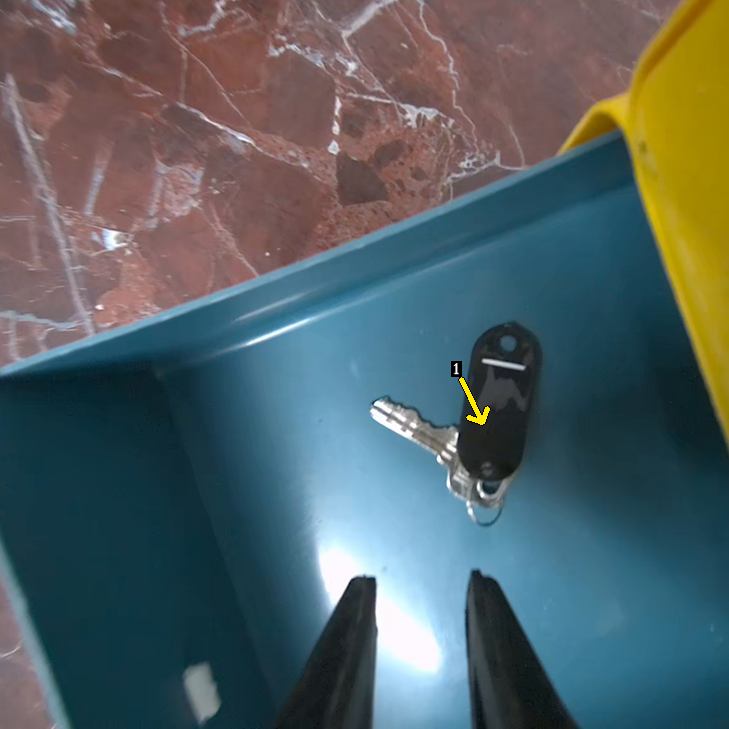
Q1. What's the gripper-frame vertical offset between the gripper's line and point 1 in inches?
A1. up: 0.1

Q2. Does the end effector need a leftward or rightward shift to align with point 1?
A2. right

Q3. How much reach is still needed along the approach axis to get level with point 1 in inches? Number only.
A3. 2.2

